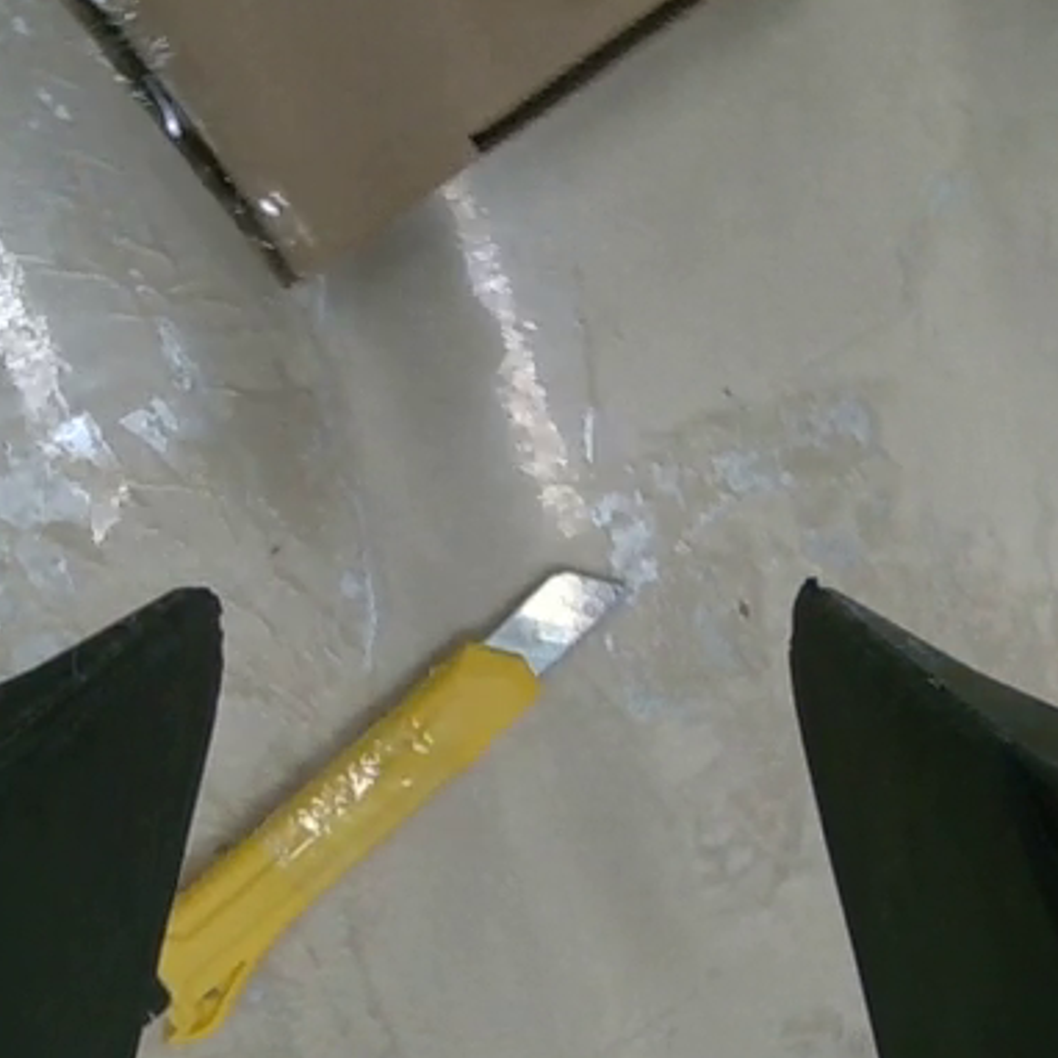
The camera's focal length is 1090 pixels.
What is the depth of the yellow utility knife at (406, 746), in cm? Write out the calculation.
Real span ≈ 13.8 cm
Edge pixels: (170, 989), (574, 574)
Apparent span = √((574 - 170)² + (989 - 574)²) = 579 px
Depth = focal length × real span / apparent span = 1090 × 13.8 / 579 = 26.0 cm
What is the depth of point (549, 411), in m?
0.250
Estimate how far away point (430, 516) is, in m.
0.252
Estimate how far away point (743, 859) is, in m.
0.299
